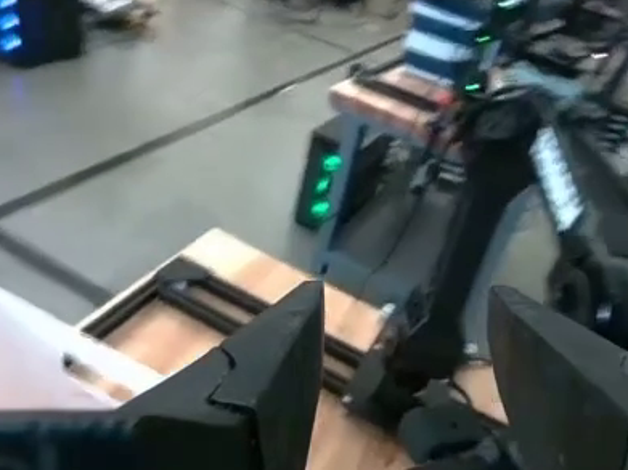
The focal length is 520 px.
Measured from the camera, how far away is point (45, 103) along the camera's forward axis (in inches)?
108.24

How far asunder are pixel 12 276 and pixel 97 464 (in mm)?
2020

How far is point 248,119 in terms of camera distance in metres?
3.040

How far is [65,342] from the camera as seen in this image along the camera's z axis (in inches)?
16.70

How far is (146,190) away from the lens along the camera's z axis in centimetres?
230.8

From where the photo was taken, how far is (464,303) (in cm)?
55.8

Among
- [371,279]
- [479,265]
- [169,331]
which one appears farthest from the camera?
[371,279]

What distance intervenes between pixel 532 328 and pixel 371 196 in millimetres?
2159

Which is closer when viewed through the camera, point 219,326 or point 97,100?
point 219,326

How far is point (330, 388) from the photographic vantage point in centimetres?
69.1

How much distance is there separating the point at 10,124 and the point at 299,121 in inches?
57.70

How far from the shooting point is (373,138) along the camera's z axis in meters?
1.883

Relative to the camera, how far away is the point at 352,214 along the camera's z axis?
6.640ft

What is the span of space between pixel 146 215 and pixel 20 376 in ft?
5.773

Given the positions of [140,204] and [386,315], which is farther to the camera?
[140,204]

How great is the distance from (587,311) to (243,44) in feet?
13.512

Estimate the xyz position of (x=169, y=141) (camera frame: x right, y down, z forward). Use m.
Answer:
(-0.714, -0.468, 2.671)

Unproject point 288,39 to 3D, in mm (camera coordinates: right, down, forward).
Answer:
(-208, -1652, 4372)

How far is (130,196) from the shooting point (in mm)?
2247

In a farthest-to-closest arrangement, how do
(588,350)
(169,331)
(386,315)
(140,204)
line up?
(140,204) > (386,315) > (169,331) > (588,350)

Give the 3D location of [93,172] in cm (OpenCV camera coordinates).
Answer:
(-94.2, -27.3, 233.9)

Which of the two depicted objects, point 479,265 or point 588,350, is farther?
point 479,265

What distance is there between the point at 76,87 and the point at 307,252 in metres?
1.737
